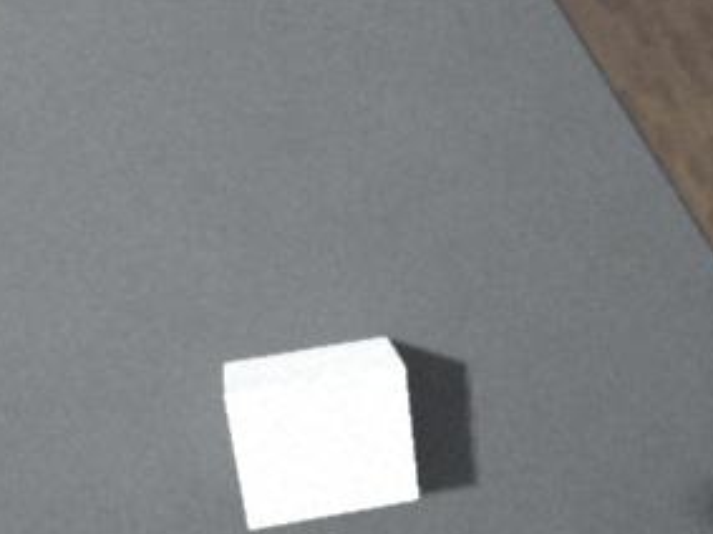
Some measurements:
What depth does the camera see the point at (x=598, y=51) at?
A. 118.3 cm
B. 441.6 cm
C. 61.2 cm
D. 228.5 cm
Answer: A
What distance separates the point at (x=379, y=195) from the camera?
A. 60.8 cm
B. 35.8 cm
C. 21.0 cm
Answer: C
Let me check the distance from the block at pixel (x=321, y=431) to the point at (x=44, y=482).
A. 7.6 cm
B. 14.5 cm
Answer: A
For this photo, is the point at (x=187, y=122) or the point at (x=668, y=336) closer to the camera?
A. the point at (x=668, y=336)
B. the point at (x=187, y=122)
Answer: B
